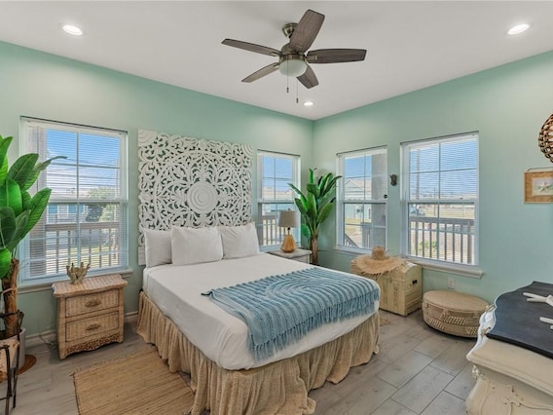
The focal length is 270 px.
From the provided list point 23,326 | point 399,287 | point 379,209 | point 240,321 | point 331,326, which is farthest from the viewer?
point 379,209

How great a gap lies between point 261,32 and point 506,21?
79.4 inches

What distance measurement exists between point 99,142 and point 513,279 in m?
4.76

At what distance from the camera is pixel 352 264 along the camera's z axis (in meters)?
3.87

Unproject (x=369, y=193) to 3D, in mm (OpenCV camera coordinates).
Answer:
(1479, -225, 4343)

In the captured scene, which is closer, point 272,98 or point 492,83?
point 492,83

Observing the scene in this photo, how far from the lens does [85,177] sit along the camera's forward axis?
3.01 meters

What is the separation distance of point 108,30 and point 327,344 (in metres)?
3.21

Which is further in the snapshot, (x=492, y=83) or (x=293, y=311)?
(x=492, y=83)

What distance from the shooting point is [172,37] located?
97.0 inches

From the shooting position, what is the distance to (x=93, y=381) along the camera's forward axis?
214cm

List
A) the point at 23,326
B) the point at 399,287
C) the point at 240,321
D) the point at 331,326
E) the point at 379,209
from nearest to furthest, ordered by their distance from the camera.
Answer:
the point at 240,321, the point at 331,326, the point at 23,326, the point at 399,287, the point at 379,209

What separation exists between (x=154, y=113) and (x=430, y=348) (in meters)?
3.98

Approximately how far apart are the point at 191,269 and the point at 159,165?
54.0 inches

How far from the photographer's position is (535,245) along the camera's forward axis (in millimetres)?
2766

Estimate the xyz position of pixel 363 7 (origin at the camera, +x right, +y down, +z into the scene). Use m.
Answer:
(0.66, -1.52, 2.08)

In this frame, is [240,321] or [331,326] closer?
[240,321]

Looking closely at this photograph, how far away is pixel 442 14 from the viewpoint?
2.15 meters

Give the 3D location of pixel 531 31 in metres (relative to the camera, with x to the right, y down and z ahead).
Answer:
(2.20, -1.52, 2.36)

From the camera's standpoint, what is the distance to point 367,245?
436cm

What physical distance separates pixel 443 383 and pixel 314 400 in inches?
41.7

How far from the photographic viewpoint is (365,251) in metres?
4.31

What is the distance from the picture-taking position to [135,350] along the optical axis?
8.59 ft
